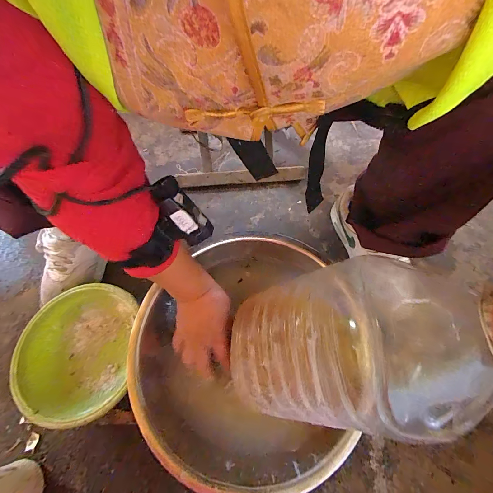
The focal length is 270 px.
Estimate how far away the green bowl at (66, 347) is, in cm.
43.1
